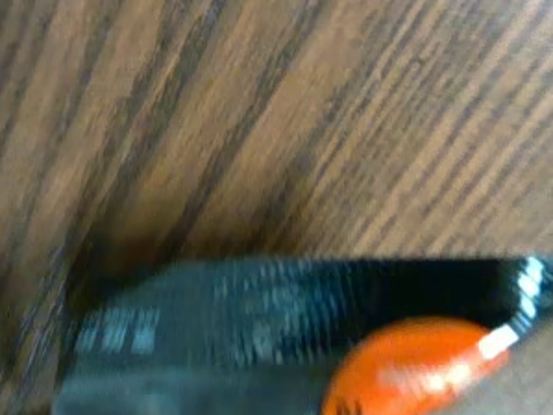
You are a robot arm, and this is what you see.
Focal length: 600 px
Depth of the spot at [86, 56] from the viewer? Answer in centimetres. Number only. 7.6
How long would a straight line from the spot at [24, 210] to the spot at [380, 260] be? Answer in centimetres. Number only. 5.2
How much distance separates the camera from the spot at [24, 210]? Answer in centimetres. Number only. 8.4
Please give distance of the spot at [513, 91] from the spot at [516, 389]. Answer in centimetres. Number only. 5.0
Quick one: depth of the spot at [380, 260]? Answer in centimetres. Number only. 8.9
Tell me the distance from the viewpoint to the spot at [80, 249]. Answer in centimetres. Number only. 8.7
